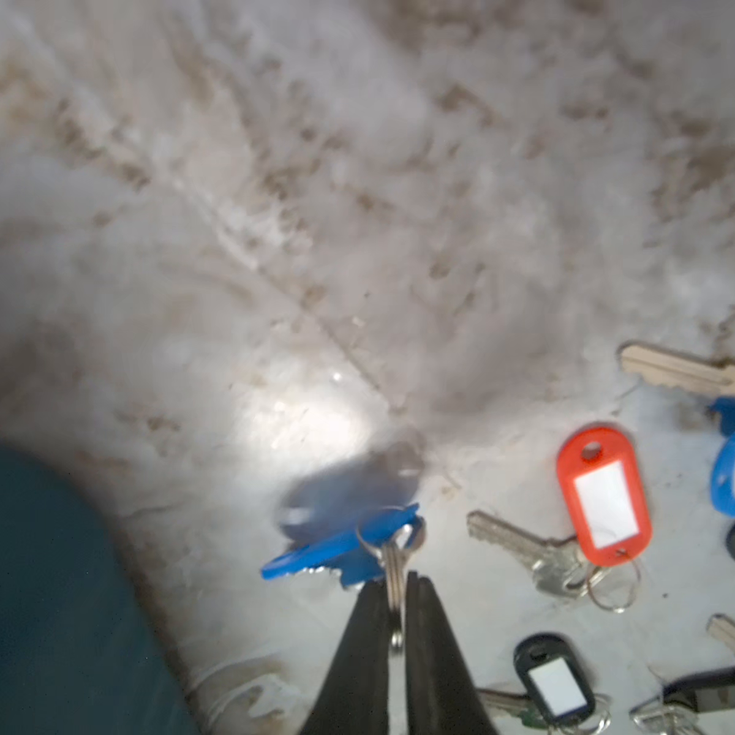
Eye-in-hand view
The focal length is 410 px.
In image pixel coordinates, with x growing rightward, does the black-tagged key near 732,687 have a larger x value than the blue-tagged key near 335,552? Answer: Yes
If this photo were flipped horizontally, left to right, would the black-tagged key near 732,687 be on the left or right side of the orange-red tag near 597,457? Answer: Left
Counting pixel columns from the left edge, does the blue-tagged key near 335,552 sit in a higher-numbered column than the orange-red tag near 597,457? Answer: No
